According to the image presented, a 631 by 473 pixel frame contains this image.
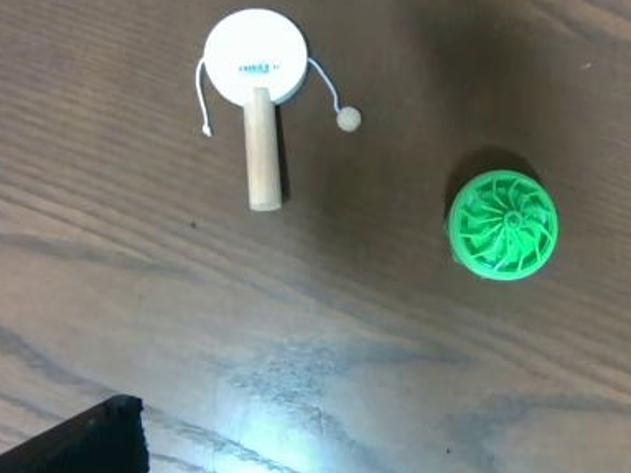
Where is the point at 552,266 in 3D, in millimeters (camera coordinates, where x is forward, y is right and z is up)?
(260, 121, -15)

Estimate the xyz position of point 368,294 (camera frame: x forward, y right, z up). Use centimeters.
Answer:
(26.5, 2.7, -2.9)

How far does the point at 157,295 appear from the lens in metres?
0.273

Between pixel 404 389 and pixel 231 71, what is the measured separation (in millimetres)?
177

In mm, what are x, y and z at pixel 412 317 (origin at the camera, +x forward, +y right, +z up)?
(263, 49, -40)

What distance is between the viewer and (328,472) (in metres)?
0.259

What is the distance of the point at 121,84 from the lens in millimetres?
284

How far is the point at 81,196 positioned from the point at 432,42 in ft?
0.633

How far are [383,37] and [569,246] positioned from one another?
0.477 feet

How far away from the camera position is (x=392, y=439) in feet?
0.847

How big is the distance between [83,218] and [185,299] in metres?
0.064

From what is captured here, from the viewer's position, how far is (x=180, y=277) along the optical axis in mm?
273

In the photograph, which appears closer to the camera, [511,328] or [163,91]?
[511,328]

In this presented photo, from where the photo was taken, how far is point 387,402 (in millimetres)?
260

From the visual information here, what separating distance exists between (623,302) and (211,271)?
8.23 inches

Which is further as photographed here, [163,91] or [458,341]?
[163,91]

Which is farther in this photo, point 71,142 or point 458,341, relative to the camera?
point 71,142

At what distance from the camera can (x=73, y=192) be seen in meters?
0.281

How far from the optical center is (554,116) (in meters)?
0.267

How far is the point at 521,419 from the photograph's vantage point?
0.254 m

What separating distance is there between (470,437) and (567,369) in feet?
0.196
